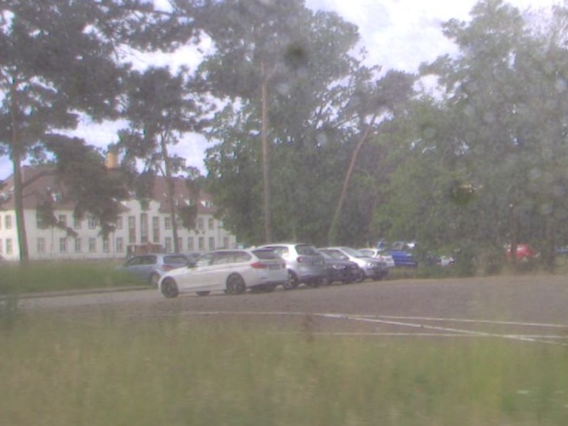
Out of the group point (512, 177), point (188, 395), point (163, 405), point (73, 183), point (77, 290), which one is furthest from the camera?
point (73, 183)

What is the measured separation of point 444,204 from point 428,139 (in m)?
3.09

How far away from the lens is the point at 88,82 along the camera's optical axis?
18453 millimetres

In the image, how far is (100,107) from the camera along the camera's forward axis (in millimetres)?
18997

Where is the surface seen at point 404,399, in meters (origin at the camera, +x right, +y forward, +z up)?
(0.82, 5.52, -1.20)

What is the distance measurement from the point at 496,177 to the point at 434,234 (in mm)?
4509

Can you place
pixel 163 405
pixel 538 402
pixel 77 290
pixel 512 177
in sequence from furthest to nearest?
pixel 77 290 > pixel 512 177 > pixel 163 405 > pixel 538 402

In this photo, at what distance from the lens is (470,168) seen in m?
29.6

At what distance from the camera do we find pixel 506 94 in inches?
1117

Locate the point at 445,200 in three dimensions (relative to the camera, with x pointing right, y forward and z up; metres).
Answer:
(6.38, 32.48, 0.47)

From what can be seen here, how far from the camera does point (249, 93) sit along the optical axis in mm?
19902

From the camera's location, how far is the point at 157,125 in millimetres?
20334

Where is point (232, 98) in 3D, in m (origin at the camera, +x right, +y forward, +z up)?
(-1.11, 19.97, 2.54)

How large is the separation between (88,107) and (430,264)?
18.2m

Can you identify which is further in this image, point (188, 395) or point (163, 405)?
point (163, 405)

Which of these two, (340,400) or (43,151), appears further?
(43,151)

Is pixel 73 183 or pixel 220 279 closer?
pixel 220 279

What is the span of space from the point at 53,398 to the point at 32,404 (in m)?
0.96

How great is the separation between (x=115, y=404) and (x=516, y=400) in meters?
2.37

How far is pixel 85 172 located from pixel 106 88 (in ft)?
79.7

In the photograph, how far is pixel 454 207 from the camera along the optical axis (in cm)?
2946

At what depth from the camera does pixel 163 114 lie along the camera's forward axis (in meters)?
20.0

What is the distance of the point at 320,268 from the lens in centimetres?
2894
